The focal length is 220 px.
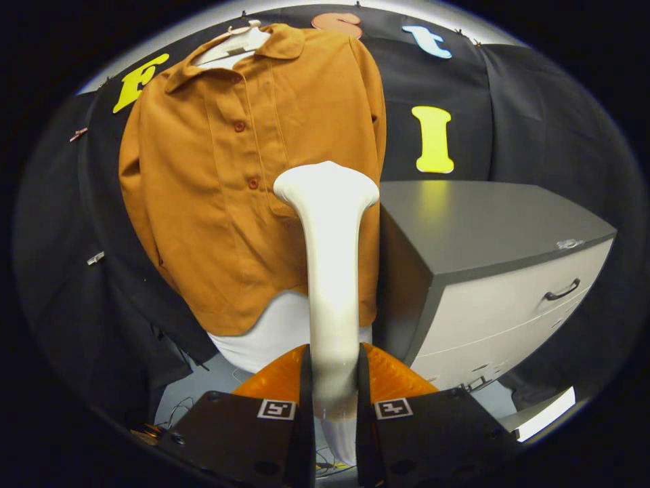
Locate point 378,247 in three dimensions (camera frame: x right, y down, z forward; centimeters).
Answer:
(7.8, 0.6, 31.5)

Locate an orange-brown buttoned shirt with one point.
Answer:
(217, 176)

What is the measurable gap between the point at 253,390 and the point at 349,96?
1.139ft

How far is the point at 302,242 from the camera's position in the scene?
1.014 feet

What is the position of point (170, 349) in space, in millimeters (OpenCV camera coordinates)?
(-1065, 790, 1053)

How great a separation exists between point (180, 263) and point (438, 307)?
0.351 m

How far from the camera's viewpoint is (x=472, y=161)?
0.689 metres

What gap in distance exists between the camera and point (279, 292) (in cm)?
34.1

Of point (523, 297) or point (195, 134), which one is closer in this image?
point (523, 297)

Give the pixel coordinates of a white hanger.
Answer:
(235, 42)

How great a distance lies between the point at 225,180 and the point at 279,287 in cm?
19.8

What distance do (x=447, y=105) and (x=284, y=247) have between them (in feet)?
2.709

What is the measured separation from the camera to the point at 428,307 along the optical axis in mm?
166

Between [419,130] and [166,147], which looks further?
[419,130]

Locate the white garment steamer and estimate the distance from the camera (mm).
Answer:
[332, 272], 125 mm

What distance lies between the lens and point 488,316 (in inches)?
7.12

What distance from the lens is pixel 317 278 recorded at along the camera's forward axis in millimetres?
126

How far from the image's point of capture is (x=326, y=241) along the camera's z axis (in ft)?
0.427

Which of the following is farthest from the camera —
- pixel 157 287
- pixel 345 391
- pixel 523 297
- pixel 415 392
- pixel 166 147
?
pixel 157 287

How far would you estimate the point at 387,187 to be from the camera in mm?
374
